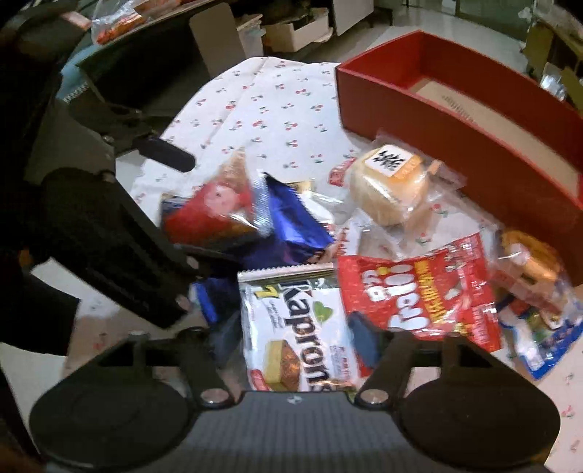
Q1. From the camera's point of view, which is nearer: the point at (x=399, y=110) or the point at (x=325, y=430)?
(1) the point at (x=325, y=430)
(2) the point at (x=399, y=110)
A1. 1

Q2. what depth is the point at (x=293, y=109) at
(1) 144 millimetres
(2) 75 millimetres
(3) 274 millimetres
A2. 3

Q3. What's the distance from my viewpoint to the point at (x=436, y=286)?
(1) 943 millimetres
(2) 277 millimetres
(3) 511 millimetres
(4) 150 millimetres
A3. 4

Q4. Between the point at (x=449, y=228) and the point at (x=249, y=370), what's closest to the camera?
(1) the point at (x=249, y=370)
(2) the point at (x=449, y=228)
A4. 1

Q5. Is the camera more than 90 millimetres away from the point at (x=457, y=138)?
(1) No
(2) Yes
A5. 2

Q6. Taking depth into account, what's the distance between the point at (x=457, y=138) and the point at (x=293, y=109)?
(1) 84 millimetres
(2) 184 millimetres
A6. 2

